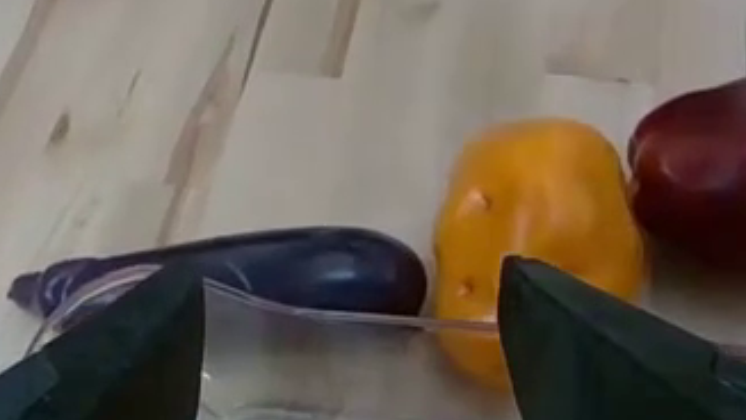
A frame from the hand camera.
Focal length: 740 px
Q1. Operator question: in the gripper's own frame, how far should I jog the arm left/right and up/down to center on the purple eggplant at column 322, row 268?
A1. Aligning the claw with the purple eggplant at column 322, row 268 in the gripper's frame takes 0.002 metres to the right and 0.067 metres down.

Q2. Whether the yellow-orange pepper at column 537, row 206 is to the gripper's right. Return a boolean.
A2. true

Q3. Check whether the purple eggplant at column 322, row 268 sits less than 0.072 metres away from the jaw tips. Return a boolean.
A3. false

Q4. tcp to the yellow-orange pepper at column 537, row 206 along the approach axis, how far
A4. 0.108 metres along the approach axis.

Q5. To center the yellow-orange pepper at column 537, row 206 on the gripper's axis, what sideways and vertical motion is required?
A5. You'd move 0.065 metres to the right and 0.035 metres down.

